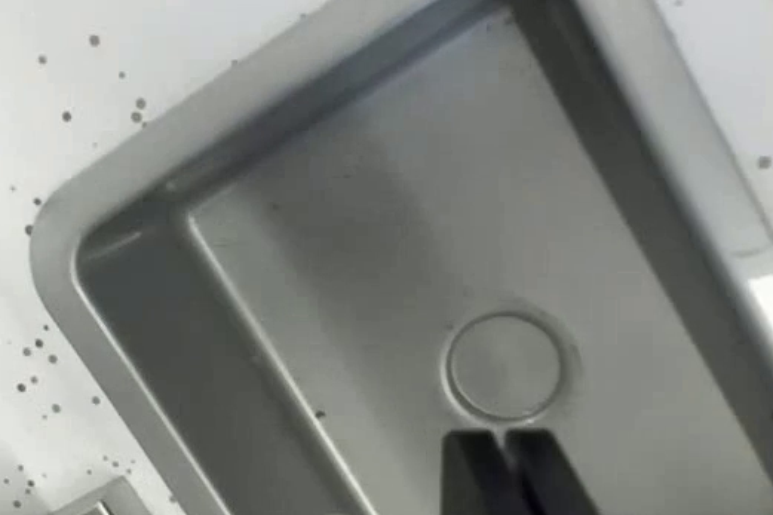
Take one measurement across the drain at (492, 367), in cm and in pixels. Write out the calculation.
True size ≈ 4.0 cm
Edges: (445, 367), (563, 367)
Size in pixels = 563 − 445 = 118 px
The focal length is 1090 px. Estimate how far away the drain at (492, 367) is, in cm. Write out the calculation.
Distance = focal length × true size / size in pixels = 1090 × 4.0 / 118 = 36.9 cm
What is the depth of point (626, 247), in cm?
35.1
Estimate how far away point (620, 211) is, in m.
0.347
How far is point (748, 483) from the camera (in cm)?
36.6
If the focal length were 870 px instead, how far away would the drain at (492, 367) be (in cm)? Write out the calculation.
Distance = focal length × true size / size in pixels = 870 × 4.0 / 118 = 29.5 cm
